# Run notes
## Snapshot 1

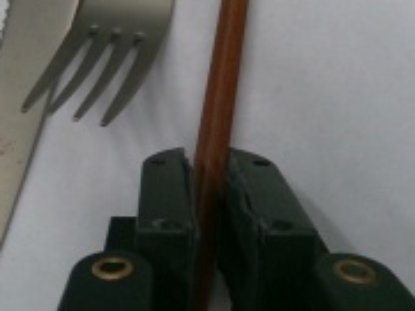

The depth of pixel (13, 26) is 5 inches.
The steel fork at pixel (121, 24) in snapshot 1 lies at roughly 5 inches from the camera.
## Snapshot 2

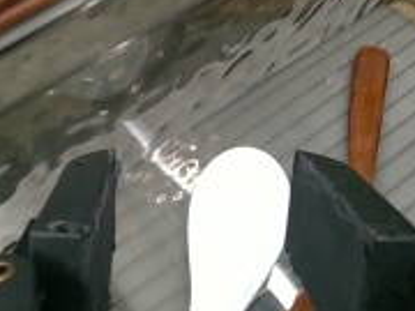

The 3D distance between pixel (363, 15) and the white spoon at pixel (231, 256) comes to 6 inches.
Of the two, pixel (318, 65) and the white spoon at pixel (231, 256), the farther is pixel (318, 65).
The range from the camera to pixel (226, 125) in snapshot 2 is 10 inches.
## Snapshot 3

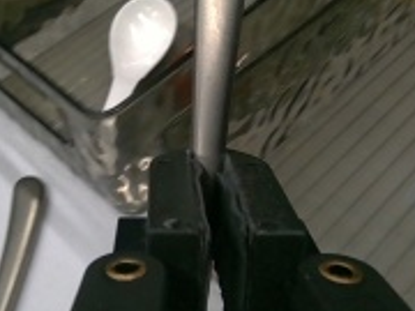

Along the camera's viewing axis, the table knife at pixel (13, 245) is 10 inches out.
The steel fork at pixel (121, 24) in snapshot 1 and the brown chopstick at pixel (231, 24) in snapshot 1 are 1 inch apart.
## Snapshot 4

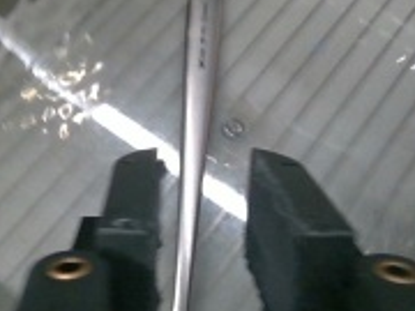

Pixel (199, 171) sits 7 inches from the camera.
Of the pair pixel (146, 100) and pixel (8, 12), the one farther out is pixel (146, 100).
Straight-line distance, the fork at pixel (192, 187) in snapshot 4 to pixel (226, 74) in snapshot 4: 2 inches.
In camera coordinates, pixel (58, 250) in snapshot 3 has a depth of 10 inches.
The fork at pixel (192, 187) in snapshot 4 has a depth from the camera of 7 inches.
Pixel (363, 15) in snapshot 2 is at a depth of 11 inches.
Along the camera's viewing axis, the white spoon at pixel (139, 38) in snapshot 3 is 12 inches out.
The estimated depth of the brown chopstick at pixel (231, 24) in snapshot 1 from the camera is 5 inches.
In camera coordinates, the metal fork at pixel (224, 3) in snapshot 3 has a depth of 3 inches.
